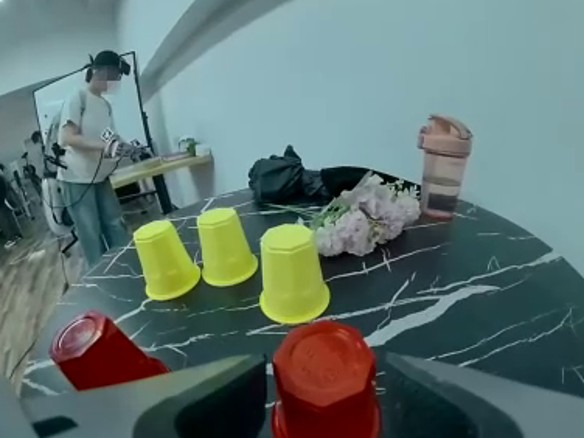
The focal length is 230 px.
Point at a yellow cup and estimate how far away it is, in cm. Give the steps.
Location: (297, 295)
Edges: (263, 274), (320, 274)
Size in pixels = 320 - 263 = 57 px
Actual size ≈ 5.2 cm
Depth = focal length · actual size / size in pixels = 230 · 5.2 / 57 = 21.0 cm
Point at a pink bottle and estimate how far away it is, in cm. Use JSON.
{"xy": [444, 137], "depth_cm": 35.3}
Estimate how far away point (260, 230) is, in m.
0.39
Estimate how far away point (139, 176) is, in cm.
102.7
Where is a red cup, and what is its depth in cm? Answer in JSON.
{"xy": [323, 420], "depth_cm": 8.2}
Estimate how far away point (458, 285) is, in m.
0.25
